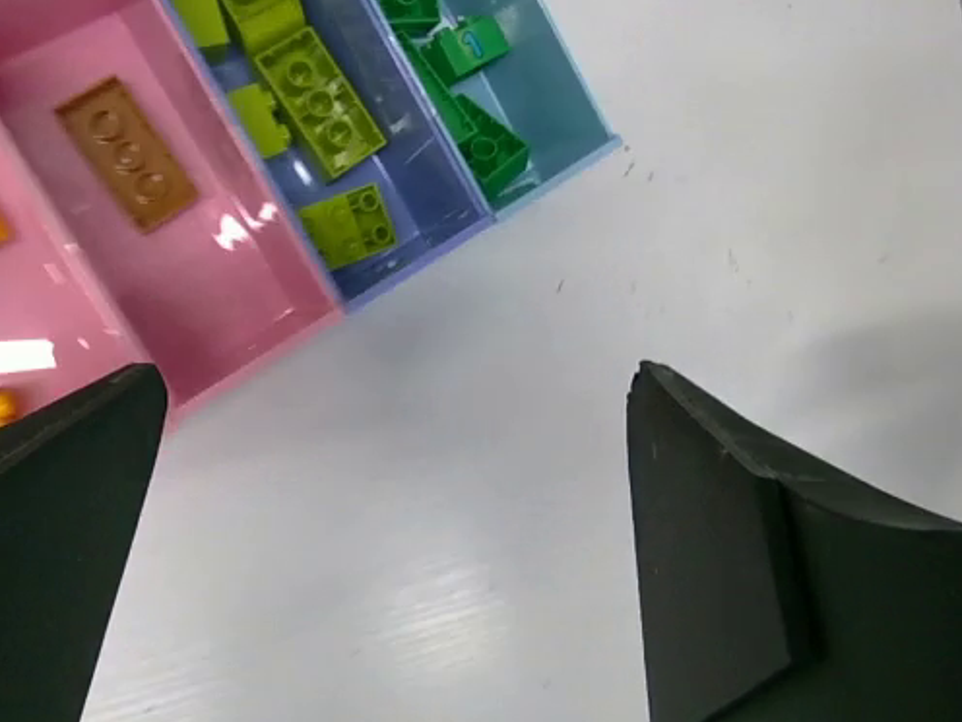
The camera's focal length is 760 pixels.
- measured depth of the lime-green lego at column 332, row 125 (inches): 13.5
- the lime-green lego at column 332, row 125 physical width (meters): 0.032
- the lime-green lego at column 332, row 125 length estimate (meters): 0.063
